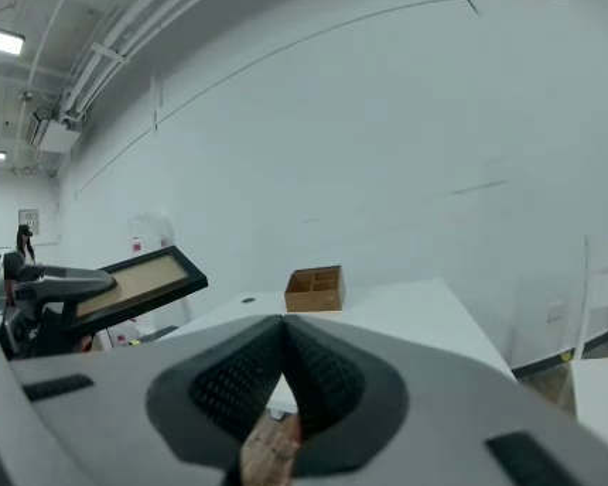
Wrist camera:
Find the depth of pixel (236, 307). -> about 0.856 meters
Let me know the depth of pixel (340, 101). -> about 0.936 meters
Estimate how far from the lens pixel (157, 48) is. -> about 1.346 meters
For the log: distance between pixel (238, 88) and pixel (171, 178)? -> about 0.842 meters
Out of pixel (238, 88) and pixel (171, 178), which is closer in? -> pixel (238, 88)
How far into the scene is pixel (283, 195), counting from the camera? -> about 1.110 meters
depth from camera for pixel (245, 19) -> about 1.008 meters
